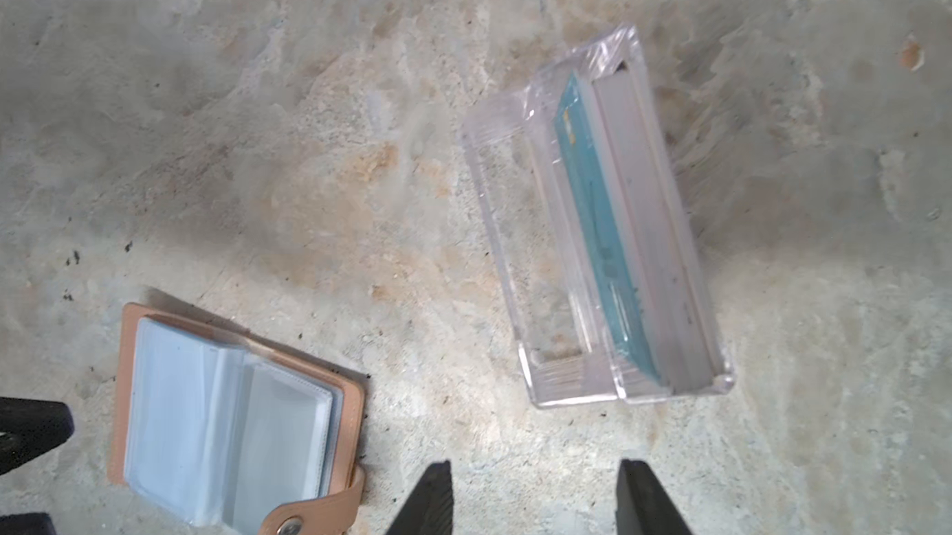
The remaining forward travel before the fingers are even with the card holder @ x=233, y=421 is 11.8 centimeters.
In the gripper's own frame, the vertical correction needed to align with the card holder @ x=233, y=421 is 11.1 centimeters down.
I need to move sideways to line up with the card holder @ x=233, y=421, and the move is 15.9 centimeters left.
